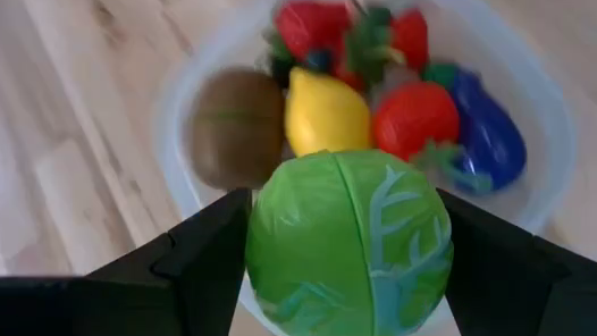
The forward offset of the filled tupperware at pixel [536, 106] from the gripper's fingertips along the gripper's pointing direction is 8.6 cm.
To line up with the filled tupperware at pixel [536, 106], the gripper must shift right.
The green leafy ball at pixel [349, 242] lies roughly 3.7 cm from the fingertips.
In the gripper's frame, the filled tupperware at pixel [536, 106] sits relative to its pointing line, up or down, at 0.9 cm up.
